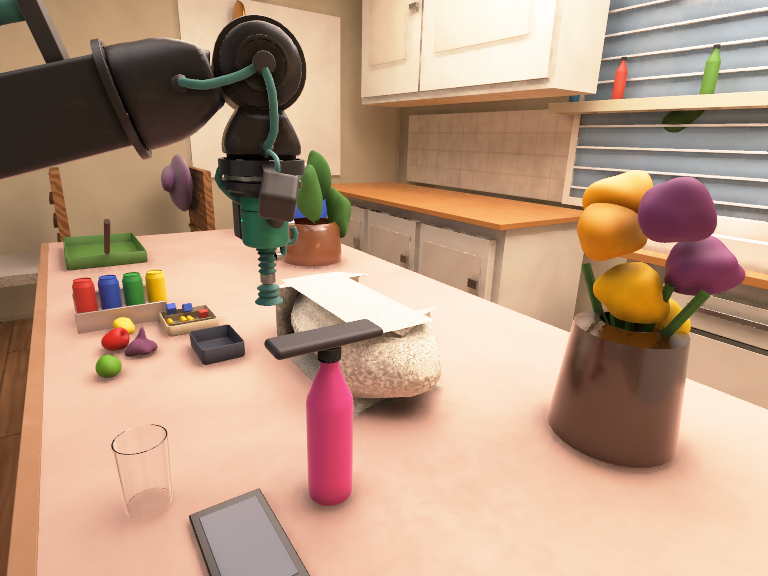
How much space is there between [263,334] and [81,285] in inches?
20.05

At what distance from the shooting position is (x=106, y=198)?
132.23 inches

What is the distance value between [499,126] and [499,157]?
225mm

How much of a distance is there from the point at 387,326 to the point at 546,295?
2098 mm

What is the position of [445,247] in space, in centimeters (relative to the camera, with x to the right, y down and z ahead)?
(36.3, -23.9, 274.8)

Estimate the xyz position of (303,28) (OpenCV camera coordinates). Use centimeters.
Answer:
(-65.6, -211.3, 379.5)

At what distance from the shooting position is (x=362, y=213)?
11.404 ft

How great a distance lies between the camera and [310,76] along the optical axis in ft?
12.896

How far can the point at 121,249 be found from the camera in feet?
6.906

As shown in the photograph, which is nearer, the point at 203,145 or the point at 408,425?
the point at 408,425

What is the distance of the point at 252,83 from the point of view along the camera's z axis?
33.5 centimetres

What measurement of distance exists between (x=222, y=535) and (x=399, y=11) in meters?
3.516

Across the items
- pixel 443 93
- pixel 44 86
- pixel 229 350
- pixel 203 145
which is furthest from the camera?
pixel 203 145

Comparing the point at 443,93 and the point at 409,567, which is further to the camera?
the point at 443,93

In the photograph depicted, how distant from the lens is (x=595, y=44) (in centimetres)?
250.2

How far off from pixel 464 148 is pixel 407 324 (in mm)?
3217

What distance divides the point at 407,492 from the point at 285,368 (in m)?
0.468

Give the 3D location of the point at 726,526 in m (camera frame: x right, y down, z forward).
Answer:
(0.483, 0.336, 0.657)

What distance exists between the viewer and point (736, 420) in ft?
3.008

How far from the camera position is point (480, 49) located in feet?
8.979

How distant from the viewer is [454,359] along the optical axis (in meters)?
1.140

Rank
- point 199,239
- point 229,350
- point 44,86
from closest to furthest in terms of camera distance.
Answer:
point 44,86, point 229,350, point 199,239

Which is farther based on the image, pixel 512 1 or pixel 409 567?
pixel 512 1
